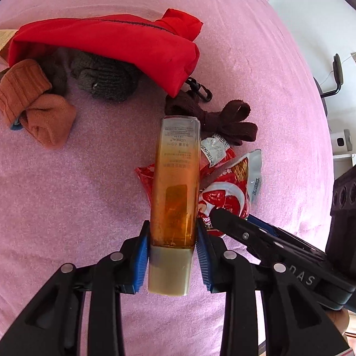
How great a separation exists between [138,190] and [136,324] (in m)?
0.155

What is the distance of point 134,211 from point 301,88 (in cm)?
50.1

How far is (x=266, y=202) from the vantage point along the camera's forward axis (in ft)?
0.695

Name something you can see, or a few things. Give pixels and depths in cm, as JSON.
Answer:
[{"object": "brown strap", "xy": [221, 120], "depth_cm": 16.3}, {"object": "red pouch", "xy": [107, 46], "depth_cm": 9.2}, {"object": "amber bottle", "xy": [176, 186], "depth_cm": 10.8}]

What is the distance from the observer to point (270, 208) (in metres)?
0.215

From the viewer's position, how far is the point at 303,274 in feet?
0.244

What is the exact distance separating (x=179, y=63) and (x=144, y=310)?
0.237 m

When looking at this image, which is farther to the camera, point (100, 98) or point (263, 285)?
point (100, 98)

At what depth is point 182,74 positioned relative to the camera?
0.389 ft

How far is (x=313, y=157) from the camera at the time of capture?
29.7cm

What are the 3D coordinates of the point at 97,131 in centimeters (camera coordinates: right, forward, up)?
(-7.0, 13.2, 4.1)

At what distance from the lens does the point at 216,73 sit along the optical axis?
7.45 inches

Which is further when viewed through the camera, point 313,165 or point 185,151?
point 313,165

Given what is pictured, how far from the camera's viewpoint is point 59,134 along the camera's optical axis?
0.384ft

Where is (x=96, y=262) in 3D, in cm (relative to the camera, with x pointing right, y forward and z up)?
(-7.3, 12.4, -7.6)

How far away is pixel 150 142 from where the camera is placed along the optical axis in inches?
5.95

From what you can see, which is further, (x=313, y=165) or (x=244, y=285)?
(x=313, y=165)

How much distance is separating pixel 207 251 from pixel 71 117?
150mm
